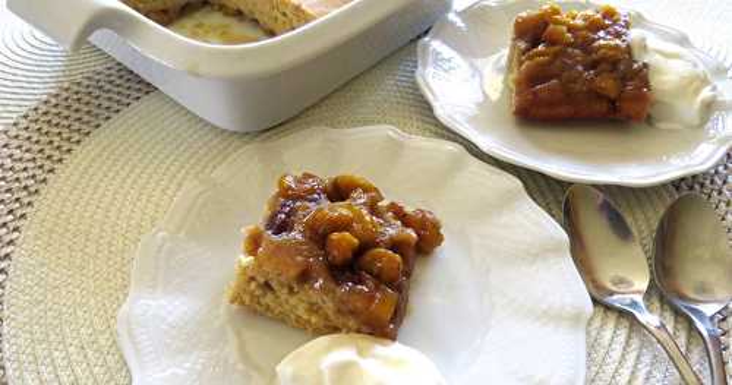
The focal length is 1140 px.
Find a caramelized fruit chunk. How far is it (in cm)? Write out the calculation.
Location: (381, 265)
Opposite edges: (360, 256), (400, 273)
Apparent size = √((400 − 360)² + (273 − 256)²) = 43 px
Real size ≈ 1.7 cm
Distance from the camera = focal length × real size / apparent size = 1140 × 1.7 / 43 = 45.1 cm
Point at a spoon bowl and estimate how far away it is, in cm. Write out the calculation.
Location: (603, 246)
Opposite edges: (574, 186), (627, 296)
Apparent size = √((627 − 574)² + (296 − 186)²) = 122 px
Real size ≈ 5.2 cm
Distance from the camera = focal length × real size / apparent size = 1140 × 5.2 / 122 = 48.6 cm
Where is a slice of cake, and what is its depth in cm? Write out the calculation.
Location: (333, 256)
Opposite edges: (237, 268), (441, 242)
Apparent size = √((441 − 237)² + (268 − 242)²) = 206 px
Real size ≈ 8.1 cm
Distance from the camera = focal length × real size / apparent size = 1140 × 8.1 / 206 = 44.8 cm
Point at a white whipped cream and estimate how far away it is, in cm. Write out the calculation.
Location: (674, 82)
Opposite edges: (643, 30), (699, 126)
Apparent size = √((699 − 643)² + (126 − 30)²) = 111 px
Real size ≈ 5.2 cm
Distance from the camera = focal length × real size / apparent size = 1140 × 5.2 / 111 = 53.4 cm
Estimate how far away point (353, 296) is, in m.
0.435
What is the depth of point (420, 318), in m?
0.460
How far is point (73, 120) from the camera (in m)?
0.545
